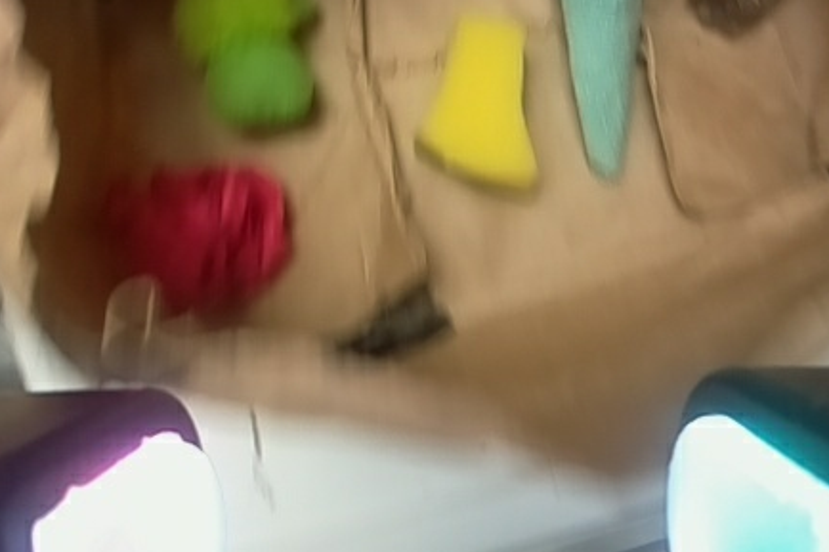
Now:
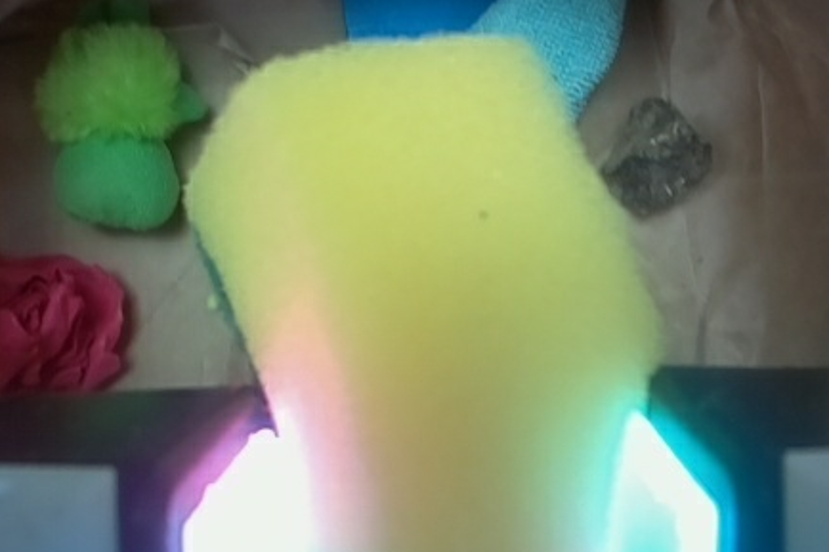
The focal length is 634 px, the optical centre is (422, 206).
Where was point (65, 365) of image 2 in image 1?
[246, 248]
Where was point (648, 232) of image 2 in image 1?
[742, 50]
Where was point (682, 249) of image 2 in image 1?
[779, 57]
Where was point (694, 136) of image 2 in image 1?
out of view
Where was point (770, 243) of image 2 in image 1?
out of view
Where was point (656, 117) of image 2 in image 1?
out of view
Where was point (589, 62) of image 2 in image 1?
out of view
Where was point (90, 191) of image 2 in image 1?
[238, 94]
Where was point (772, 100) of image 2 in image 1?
out of view
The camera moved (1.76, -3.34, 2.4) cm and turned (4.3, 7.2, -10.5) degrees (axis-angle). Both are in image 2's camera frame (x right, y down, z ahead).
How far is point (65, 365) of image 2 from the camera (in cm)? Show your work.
In image 1: (246, 248)
Lens distortion: too large to triangulate
Depth by eye ≈ 19.6 cm
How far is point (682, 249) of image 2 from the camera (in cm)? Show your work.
In image 1: (779, 57)
Lens distortion: too large to triangulate
Depth by eye ≈ 24.4 cm
